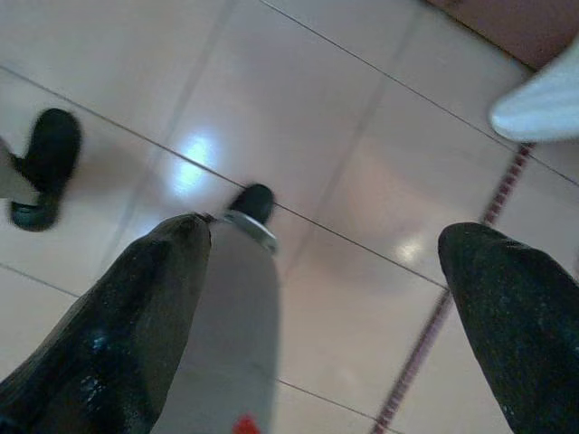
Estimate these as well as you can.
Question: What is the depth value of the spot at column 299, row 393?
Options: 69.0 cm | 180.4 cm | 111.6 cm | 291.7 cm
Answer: 69.0 cm

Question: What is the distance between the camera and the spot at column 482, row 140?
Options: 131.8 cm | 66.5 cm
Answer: 66.5 cm

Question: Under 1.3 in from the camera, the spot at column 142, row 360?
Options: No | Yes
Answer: No

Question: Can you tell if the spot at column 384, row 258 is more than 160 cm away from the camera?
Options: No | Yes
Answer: No

